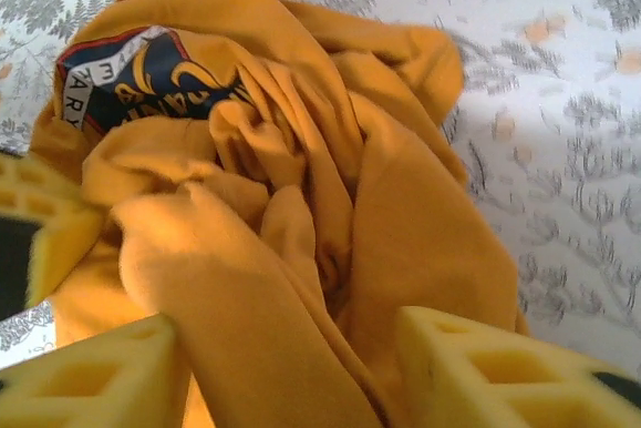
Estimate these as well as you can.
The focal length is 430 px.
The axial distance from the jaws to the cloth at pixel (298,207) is 67 millimeters.
